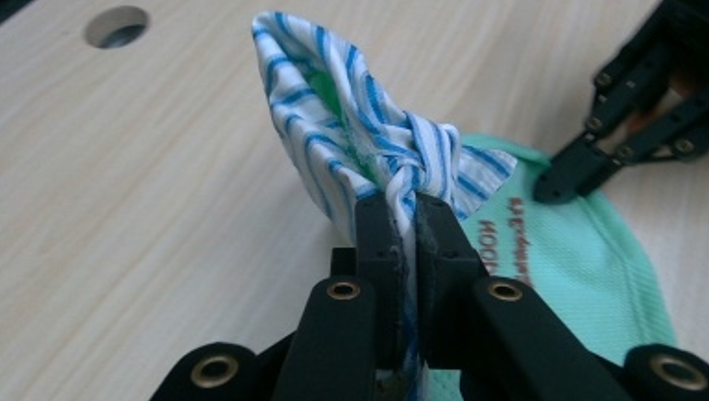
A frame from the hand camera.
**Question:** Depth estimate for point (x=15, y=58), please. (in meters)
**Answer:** 0.30

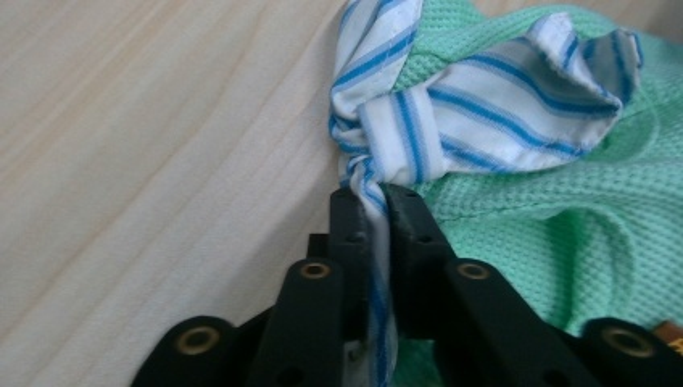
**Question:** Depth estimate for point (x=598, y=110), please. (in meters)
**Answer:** 0.09

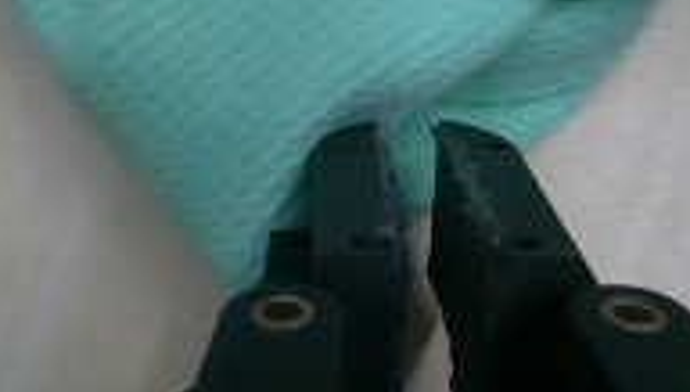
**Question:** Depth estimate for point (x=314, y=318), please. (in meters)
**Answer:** 0.07

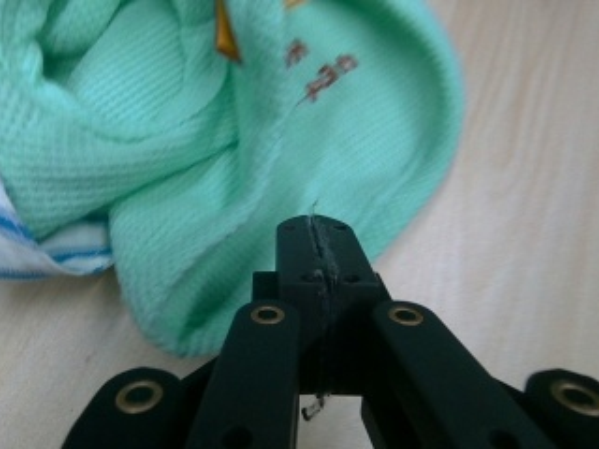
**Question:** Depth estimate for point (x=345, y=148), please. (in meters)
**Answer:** 0.15

